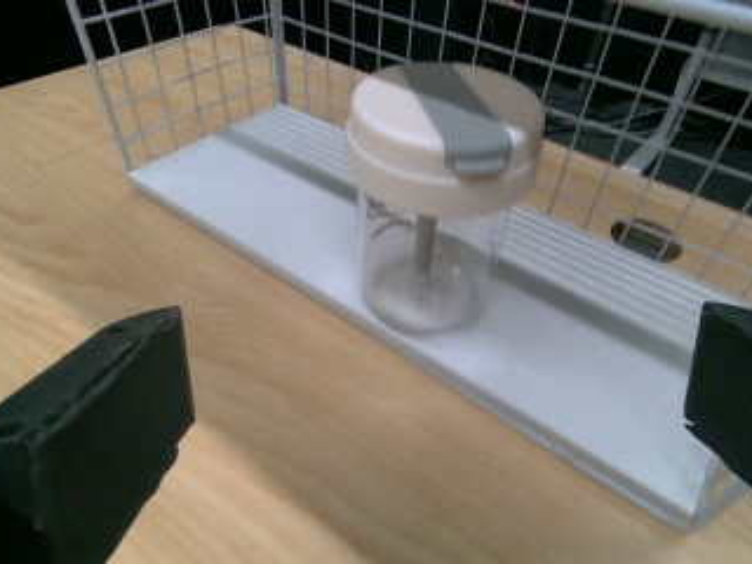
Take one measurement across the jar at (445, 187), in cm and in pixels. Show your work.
Physical span ~ 12.4 cm
Edges: (445, 64), (445, 327)
Span in pixels = 327 - 64 = 263 px
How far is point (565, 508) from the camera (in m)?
0.222
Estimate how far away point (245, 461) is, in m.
0.229
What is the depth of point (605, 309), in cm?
28.8
